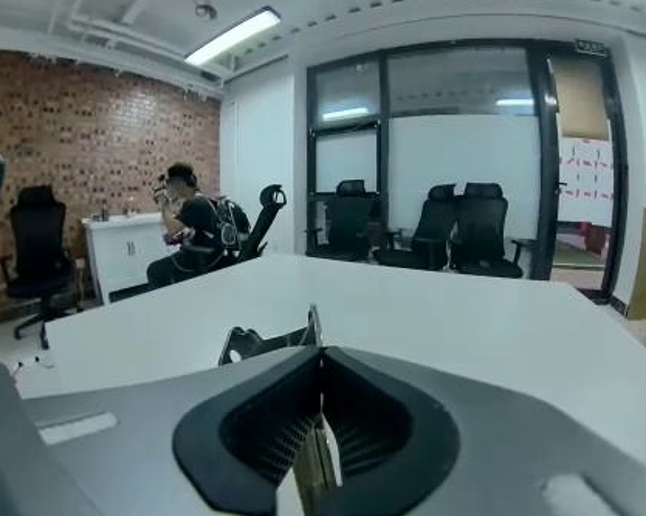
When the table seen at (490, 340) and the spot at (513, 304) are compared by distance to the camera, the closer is the table seen at (490, 340).
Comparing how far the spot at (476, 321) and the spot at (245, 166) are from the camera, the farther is the spot at (245, 166).
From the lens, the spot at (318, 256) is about 211 centimeters away.
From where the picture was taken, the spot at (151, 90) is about 192 centimeters away.
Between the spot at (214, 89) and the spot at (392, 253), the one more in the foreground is the spot at (392, 253).
